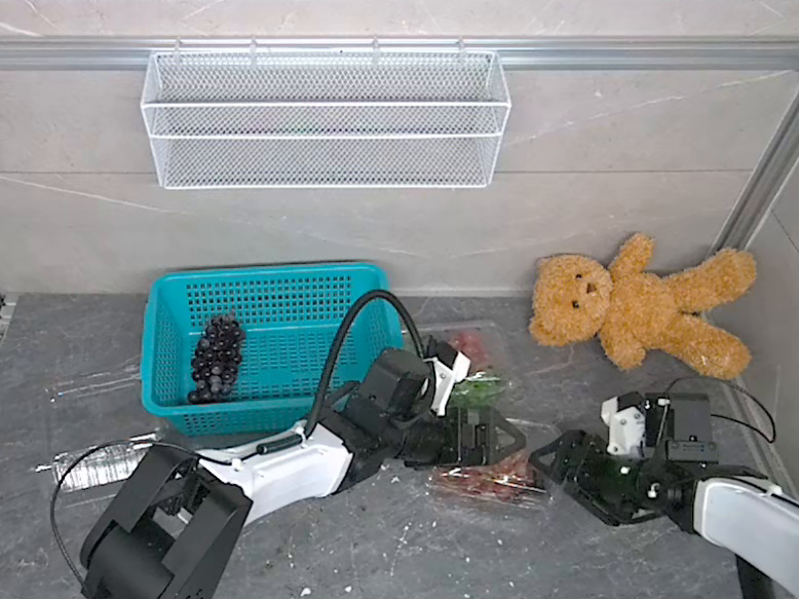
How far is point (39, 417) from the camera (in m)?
1.065
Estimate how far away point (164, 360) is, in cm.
107.0
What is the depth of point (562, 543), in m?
0.962
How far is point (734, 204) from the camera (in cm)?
113.1
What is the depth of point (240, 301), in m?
1.148
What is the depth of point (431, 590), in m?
0.921
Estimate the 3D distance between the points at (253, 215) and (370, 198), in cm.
18.2
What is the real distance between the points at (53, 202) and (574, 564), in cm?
88.8
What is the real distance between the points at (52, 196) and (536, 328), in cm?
75.9
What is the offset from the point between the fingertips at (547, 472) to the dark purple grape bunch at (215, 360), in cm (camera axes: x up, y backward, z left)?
14.2, -16.0, 44.2
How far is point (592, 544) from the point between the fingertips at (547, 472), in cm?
11.3
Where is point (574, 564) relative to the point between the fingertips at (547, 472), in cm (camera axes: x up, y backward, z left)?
-11.6, 0.4, -3.2
